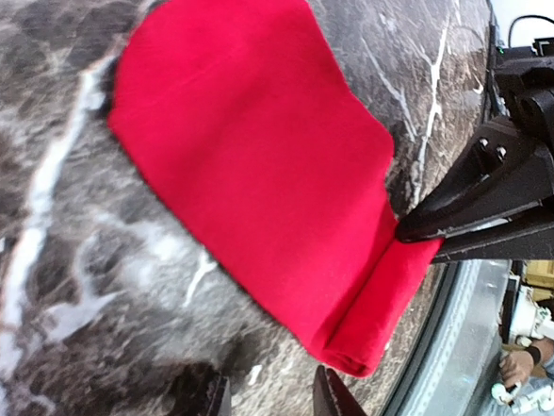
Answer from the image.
How much distance separates the camera from the rolled red sock @ 253,173? 3.6 inches.
How much distance separates the camera from the surface at 368,99? 5.5 inches.
How much distance separates the camera from the surface at 102,307? 2.7 inches.
How much distance separates the camera from the surface at 332,399? 2.7 inches.
How much distance separates the camera from the surface at 104,61? 2.5 inches.
How much distance separates the camera from the surface at 499,271? 18.6 inches.
